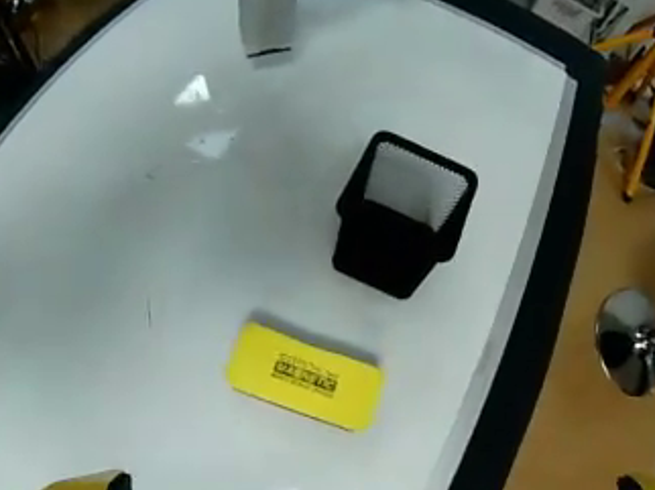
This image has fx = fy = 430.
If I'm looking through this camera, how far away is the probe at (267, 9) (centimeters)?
Roughly 29.5 cm.
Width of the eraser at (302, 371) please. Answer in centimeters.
Roughly 4.9 cm.
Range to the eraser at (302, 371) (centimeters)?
Roughly 29.7 cm.
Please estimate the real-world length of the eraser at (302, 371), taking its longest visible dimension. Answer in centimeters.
Roughly 11.0 cm.
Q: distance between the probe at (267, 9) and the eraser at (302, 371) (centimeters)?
Roughly 29.8 cm.
